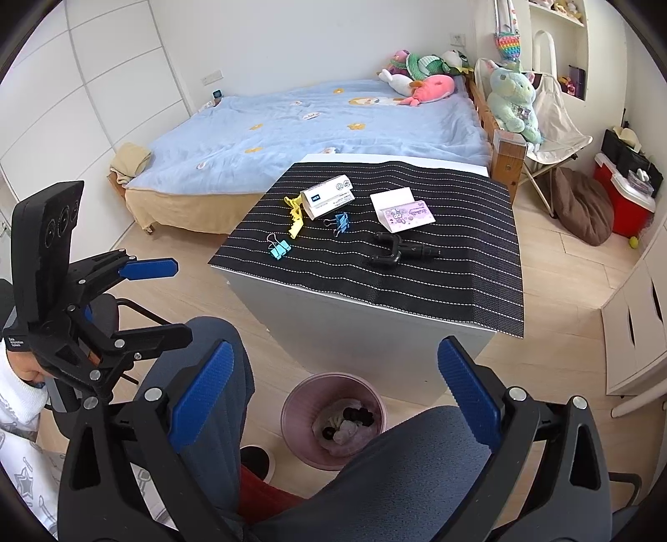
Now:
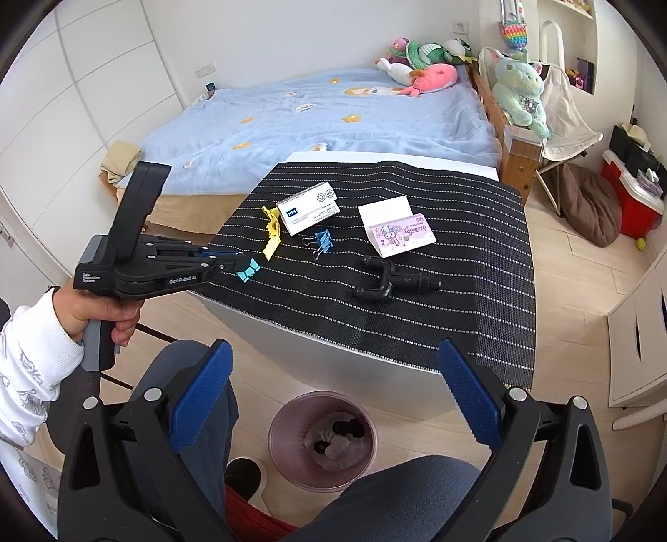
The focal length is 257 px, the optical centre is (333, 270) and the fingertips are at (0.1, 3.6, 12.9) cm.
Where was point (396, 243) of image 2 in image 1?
[402, 222]
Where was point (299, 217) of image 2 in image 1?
[321, 202]
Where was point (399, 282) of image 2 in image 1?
[406, 251]
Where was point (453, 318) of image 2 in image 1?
[452, 279]
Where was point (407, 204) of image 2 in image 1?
[410, 194]
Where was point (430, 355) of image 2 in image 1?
[435, 307]
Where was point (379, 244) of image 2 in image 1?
[388, 222]
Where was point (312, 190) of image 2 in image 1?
[332, 180]
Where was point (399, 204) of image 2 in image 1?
[403, 193]
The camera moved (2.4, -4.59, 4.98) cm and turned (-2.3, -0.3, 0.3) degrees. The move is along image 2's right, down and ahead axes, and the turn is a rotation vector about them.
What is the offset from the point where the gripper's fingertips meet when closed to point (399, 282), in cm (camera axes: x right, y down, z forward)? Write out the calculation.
Match in image 1: (406, 251)
Lens distortion: small
With the camera's turn undone = (406, 251) rotated by (2.3, 0.3, -0.3) degrees = (408, 240)
Disparity in y = 240 − 282 = -42 px
Pixels from centre = 240 − 270 = -30 px
Depth = (focal length × move down − pixels from centre × move ahead) / disparity = (257 × (-4.59) − (-30) × 4.98) / (-42) = (-1179.63 − (-149.4)) / (-42) = -1030.23 / (-42) = 24.5 cm
Right of the camera ≈ 6.5 cm
Down from the camera ≈ 1.2 cm
Offset = (right, down, depth) − fingertips = (6.5, 1.2, 24.5) − (0.1, 3.6, 12.9) = (6.4, -2.4, 11.6) cm
Between the fingers? no
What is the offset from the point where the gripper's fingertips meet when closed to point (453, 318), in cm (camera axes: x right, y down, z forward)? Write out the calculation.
Match in image 1: (452, 279)
Lens distortion: too large to triangulate
Depth ≈ 21.5 cm
Right of the camera ≈ 11.0 cm
Down from the camera ≈ 4.4 cm
Offset = (right, down, depth) − fingertips = (11.0, 4.4, 21.5) − (0.1, 3.6, 12.9) = (10.9, 0.8, 8.6) cm
Between the fingers? no
